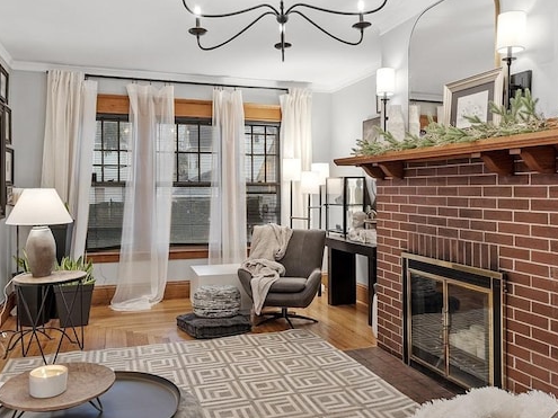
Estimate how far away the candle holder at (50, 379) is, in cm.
219.7
